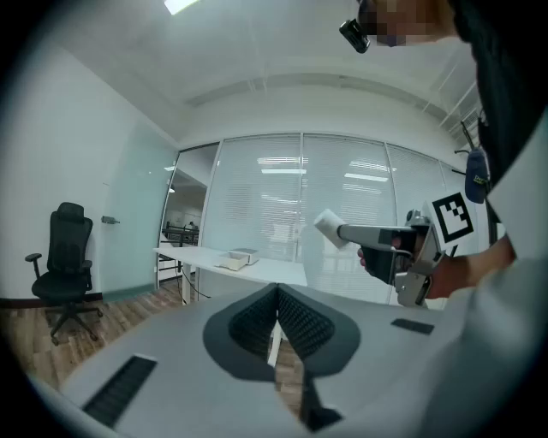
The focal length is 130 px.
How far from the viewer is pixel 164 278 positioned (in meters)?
1.86

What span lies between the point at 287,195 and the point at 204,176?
2144mm

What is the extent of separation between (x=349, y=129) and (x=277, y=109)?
96.1cm

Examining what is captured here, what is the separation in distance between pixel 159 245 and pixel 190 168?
58.14 inches

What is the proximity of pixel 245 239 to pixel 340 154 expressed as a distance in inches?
53.20

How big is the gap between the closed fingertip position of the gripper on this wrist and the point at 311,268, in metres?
1.14

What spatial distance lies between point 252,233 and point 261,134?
3.847 ft

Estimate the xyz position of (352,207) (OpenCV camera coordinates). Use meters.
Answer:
(0.742, -0.107, 1.130)

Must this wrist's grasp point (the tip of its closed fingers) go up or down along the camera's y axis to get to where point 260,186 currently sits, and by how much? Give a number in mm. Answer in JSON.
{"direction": "up", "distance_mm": 387}

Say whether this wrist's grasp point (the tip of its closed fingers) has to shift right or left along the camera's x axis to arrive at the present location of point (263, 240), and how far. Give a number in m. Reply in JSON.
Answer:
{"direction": "left", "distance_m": 0.122}

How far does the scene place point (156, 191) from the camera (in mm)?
1411

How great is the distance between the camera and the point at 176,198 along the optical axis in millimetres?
3220

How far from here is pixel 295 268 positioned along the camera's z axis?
0.93 m

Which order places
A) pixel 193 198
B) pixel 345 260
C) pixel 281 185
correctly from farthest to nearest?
pixel 193 198 > pixel 281 185 > pixel 345 260

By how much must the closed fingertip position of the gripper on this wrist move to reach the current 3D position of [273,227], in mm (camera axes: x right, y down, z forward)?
(-22, 30, 1134)

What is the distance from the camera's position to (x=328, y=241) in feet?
3.71

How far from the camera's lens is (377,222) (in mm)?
1062

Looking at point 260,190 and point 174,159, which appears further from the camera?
point 174,159

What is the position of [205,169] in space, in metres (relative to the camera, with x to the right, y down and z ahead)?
(-1.472, -1.030, 2.434)

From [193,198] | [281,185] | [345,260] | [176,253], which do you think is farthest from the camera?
[193,198]

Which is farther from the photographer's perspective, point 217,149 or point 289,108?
point 217,149

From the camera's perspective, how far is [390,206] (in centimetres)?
105.2

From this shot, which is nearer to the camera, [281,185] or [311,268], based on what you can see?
[311,268]

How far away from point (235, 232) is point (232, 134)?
127.3 centimetres

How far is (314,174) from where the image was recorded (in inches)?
48.91

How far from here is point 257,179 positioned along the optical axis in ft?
4.42

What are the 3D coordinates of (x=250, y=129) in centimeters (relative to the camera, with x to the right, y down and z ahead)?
(-31.4, -114.0, 144.6)
